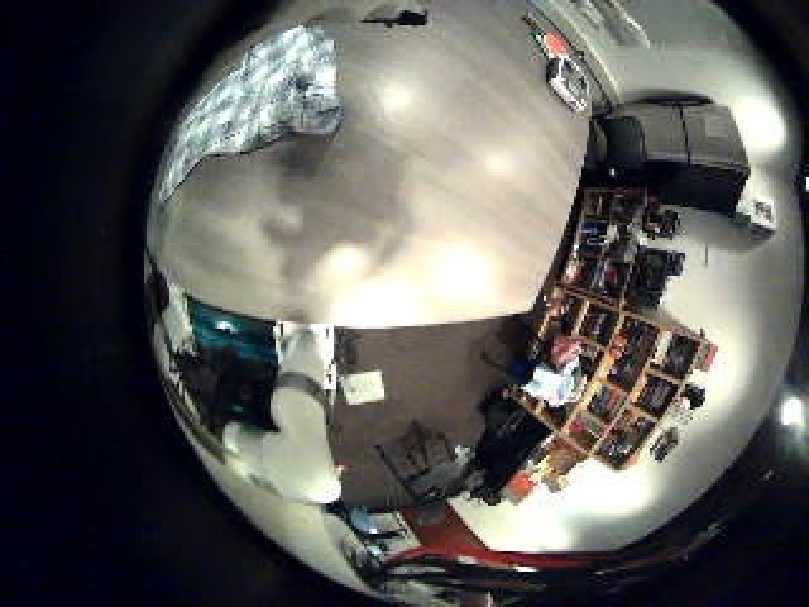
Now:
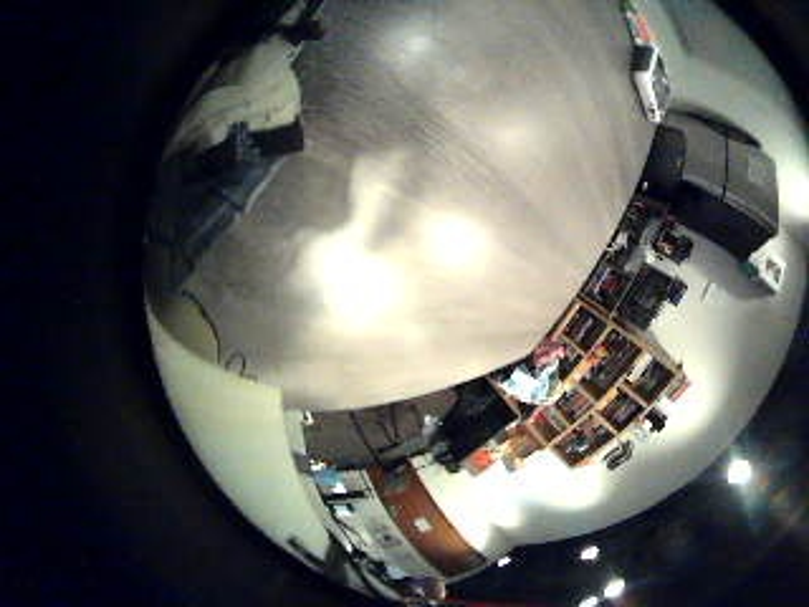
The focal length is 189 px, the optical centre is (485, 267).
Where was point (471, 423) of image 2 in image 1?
[504, 446]
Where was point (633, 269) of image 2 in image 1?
[630, 255]
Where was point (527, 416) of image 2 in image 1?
[560, 426]
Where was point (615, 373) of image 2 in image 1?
[640, 359]
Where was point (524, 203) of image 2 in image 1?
[482, 167]
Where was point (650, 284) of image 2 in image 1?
[650, 264]
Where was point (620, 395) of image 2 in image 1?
[651, 380]
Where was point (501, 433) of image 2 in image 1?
[538, 452]
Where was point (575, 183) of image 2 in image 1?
[515, 157]
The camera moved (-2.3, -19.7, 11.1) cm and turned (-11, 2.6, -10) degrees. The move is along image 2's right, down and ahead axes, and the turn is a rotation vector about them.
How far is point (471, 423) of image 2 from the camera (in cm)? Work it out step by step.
In image 1: (504, 446)
Lens distortion: too large to triangulate
Depth by eye ≈ 203.7 cm
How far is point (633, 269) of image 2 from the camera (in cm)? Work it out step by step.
In image 1: (630, 255)
Lens distortion: too large to triangulate
Depth by eye ≈ 166.2 cm
